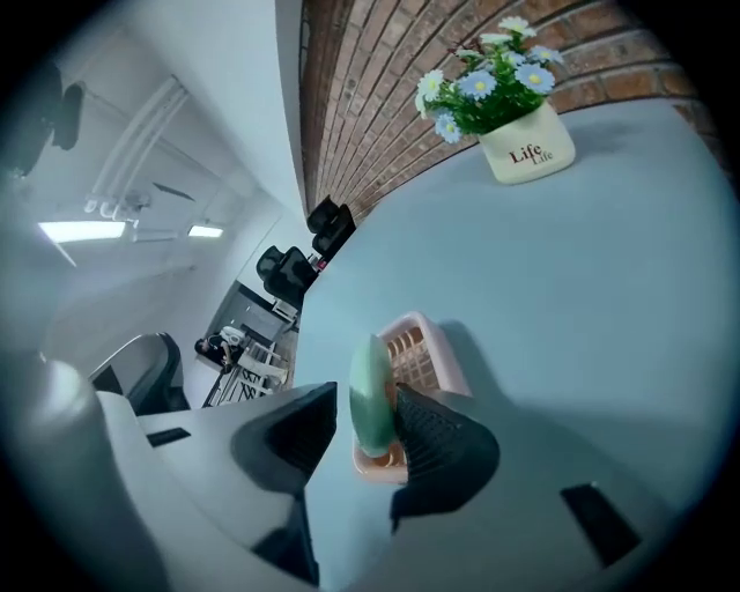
**Range to the point at 331,212, in centimeters?**
approx. 126.5 centimeters

**Straight-line distance, the soap at pixel 371,393 to the dish at pixel 429,348, in centimeters?**
approx. 5.6 centimeters

**which one closer to camera, the dish at pixel 429,348 or the soap at pixel 371,393?**
the soap

**At what distance from the camera does the point at 294,219 appear, in centimeters?**
approx. 414.2 centimeters

**Guess how far the point at 451,206 is from the lens. I need it in centimeters.**
approx. 28.4 centimeters

